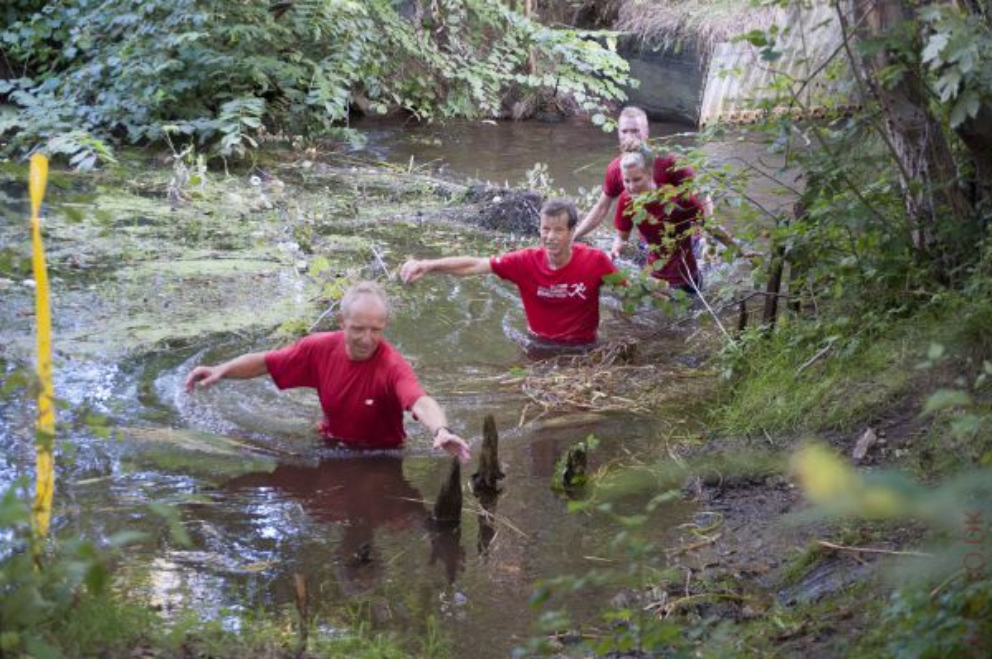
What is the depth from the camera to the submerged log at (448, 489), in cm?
613.7
